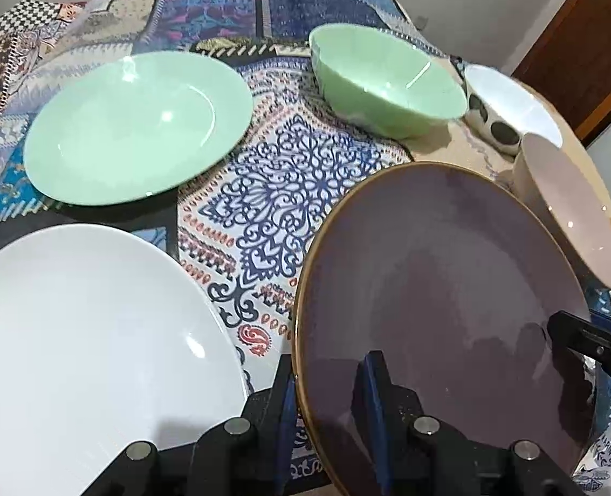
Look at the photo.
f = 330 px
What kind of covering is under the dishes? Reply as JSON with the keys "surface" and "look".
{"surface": "cloth-like table covering", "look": "patchwork of ornate patterns"}
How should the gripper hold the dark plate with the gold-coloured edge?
Gently by the rim, keeping it steady.
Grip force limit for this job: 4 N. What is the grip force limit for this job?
4 N
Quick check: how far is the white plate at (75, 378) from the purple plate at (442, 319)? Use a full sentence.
The actual distance between the white plate at (75, 378) and the purple plate at (442, 319) is close to 7.3 inches.
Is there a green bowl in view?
Yes, there is a light green bowl near the top of the photo.
